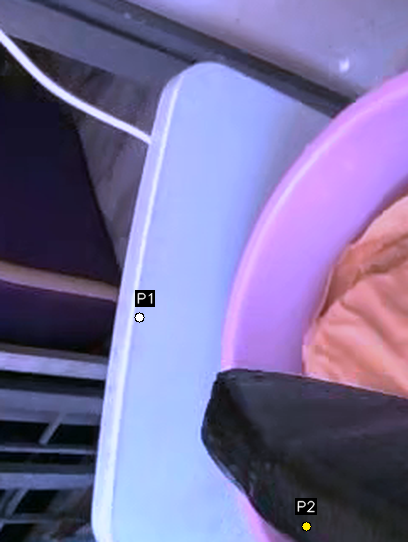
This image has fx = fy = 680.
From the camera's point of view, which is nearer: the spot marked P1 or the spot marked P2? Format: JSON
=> {"estimate": "spot marked P2"}
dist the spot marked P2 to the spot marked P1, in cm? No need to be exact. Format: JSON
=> {"estimate_cm": 41}
